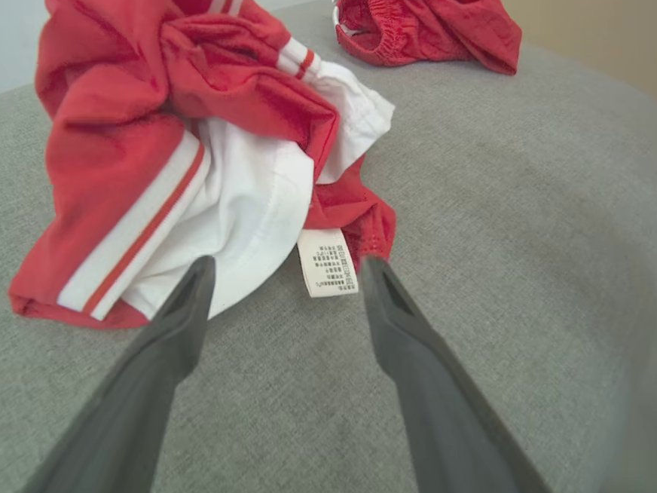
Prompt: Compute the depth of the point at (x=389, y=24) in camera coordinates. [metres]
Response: 0.304 m.

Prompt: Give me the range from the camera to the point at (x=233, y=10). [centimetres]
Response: 13.3 cm.

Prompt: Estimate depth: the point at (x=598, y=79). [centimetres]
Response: 38.3 cm.

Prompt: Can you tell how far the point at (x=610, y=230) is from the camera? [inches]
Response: 9.5 in.

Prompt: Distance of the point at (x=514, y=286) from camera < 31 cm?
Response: Yes.

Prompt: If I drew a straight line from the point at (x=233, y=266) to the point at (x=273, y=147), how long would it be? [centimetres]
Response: 5.0 cm.

